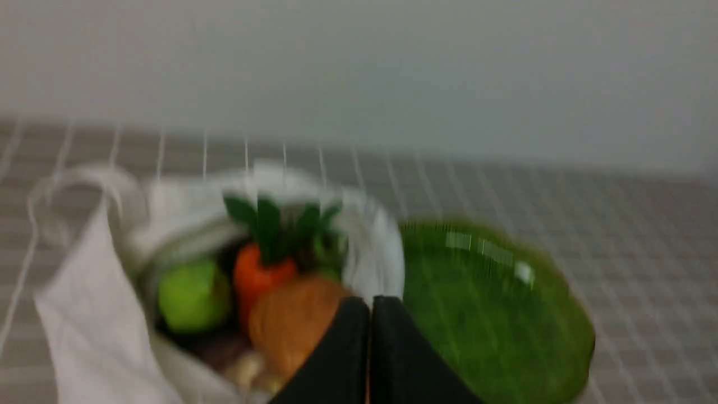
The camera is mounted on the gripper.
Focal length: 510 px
In camera coordinates, pixel (150, 280) has a depth of 293 millimeters.
The Euclidean distance from pixel (150, 280) to pixel (330, 343) measures 233 millimeters.
For pixel (134, 364) versus pixel (5, 148), the deeper object is pixel (5, 148).
Seen from the camera, pixel (354, 252) lies at a depth of 330 millimeters.
